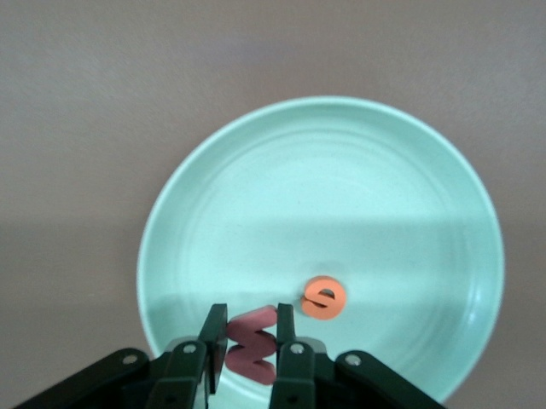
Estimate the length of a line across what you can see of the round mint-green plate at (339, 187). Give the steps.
True size ≈ 19.0 cm
Edge pixels: (153, 210), (503, 266)
Apparent size = √((503 − 153)² + (266 − 210)²) = 354 px
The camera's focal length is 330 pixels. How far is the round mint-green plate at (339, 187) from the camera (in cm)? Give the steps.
Distance = focal length × true size ÷ apparent size = 330 × 19.0 ÷ 354 = 17.7 cm
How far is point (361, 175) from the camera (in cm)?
19.1
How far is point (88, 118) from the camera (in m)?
0.19
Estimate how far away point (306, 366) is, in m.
0.11
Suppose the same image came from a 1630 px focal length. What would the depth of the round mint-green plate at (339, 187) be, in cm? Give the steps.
Distance = focal length × true size ÷ apparent size = 1630 × 19.0 ÷ 354 = 87.5 cm
